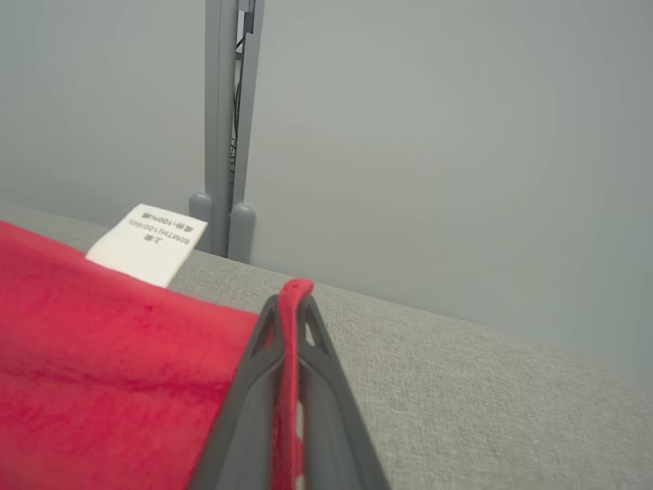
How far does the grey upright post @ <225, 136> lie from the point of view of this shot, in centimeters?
48 centimeters
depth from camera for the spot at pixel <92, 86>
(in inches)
18 inches
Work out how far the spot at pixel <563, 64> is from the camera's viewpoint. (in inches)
16 inches
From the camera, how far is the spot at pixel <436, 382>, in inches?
8 inches
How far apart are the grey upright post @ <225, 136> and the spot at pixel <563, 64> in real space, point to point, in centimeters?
41 centimeters
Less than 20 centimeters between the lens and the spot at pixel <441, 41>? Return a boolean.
false
